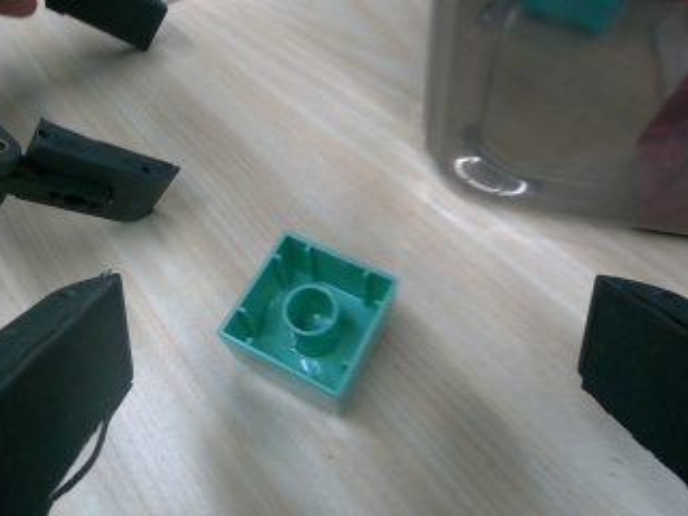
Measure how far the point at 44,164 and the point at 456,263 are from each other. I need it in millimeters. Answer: 118 mm
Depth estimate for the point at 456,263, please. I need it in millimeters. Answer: 140 mm
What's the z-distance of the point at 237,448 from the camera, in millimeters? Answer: 115 mm
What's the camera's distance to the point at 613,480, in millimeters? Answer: 111 mm
